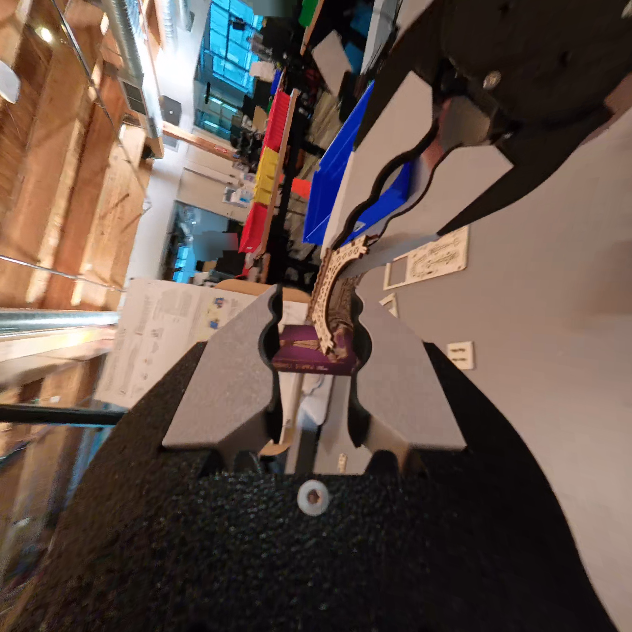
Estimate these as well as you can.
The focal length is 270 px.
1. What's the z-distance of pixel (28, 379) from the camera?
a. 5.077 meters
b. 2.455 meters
b.
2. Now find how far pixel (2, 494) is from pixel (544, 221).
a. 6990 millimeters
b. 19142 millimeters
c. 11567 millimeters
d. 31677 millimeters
a.
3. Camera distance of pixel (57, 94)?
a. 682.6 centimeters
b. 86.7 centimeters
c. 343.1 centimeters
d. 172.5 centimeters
c.
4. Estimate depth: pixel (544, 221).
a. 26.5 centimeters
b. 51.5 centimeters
a.
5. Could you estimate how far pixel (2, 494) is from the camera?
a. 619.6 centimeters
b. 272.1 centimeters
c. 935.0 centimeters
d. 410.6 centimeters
d.
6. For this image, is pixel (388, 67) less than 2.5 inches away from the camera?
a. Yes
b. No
b.
